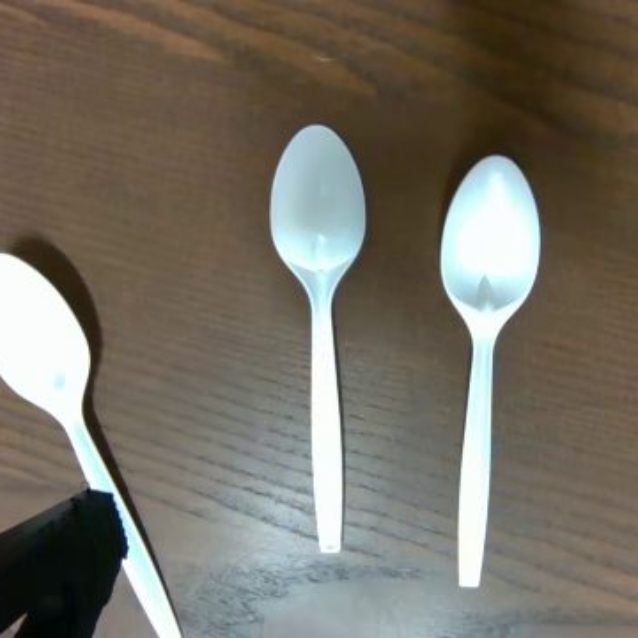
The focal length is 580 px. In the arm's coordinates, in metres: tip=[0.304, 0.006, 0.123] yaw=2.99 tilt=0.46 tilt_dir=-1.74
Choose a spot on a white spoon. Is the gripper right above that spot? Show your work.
White spoon: pixel (316, 188)
Spot straight below the gripper: (375, 405)
Offset right in the picture ≈ -0.024 m
Offset up in the picture ≈ 0.085 m
Picture right, in the arm's axes = (cos(yaw), sin(yaw)) = (cos(2.99), sin(2.99)) = (-0.989, 0.151)
Picture up, in the arm's axes = (-sin(yaw), cos(yaw)) = (-0.151, -0.989)
Move = offset right × picture right + offset up × picture up = -0.024 × (-0.989, 0.151) + 0.085 × (-0.151, -0.989) = (0.011, -0.088) m
Target = tip + move = (0.304, 0.006) + (0.011, -0.088) = (0.315, -0.082) m
Length of the move = √(0.011² + (-0.088)²) = 0.089 m
Lined up (within 0.02 m)? 0.089 ≥ 0.02, so no
